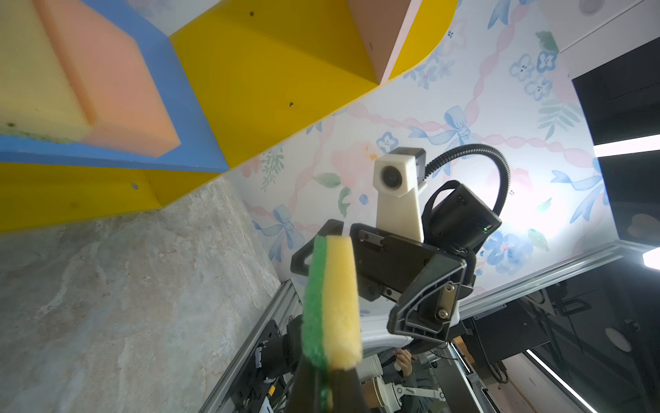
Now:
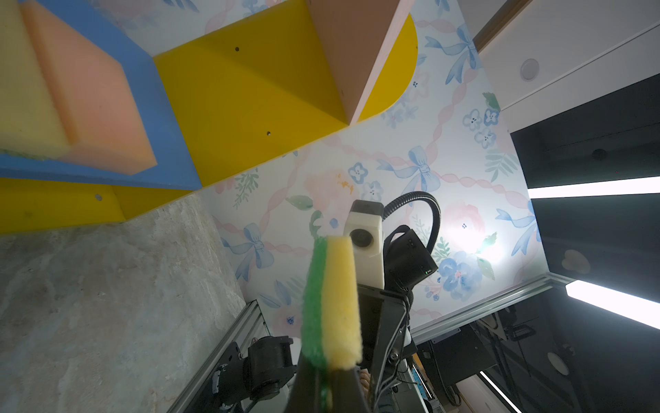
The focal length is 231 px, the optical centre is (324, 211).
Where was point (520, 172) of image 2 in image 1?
[584, 125]
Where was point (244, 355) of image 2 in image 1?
[283, 332]
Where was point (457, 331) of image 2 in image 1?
[502, 307]
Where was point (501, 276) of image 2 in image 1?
[556, 247]
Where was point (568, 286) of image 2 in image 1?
[645, 255]
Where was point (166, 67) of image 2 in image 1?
[183, 45]
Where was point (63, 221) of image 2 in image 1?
[105, 210]
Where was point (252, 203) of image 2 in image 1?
[280, 184]
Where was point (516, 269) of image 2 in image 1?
[576, 238]
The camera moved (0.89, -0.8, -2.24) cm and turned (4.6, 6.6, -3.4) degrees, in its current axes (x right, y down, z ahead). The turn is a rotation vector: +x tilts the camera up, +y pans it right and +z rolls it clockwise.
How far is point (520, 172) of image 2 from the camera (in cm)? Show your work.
Same point in image 1: (584, 125)
Lens distortion: small
With the camera's turn undone = (584, 125) rotated by (-4.6, -6.6, 3.4) degrees = (529, 166)
Shift in x = 529 - 520 = 9 px, too small to triangulate
Depth ≈ 73.0 cm
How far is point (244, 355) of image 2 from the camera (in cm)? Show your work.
Same point in image 1: (283, 332)
Lens distortion: small, but non-square pixels can throw off triangulation
Depth ≈ 57.0 cm
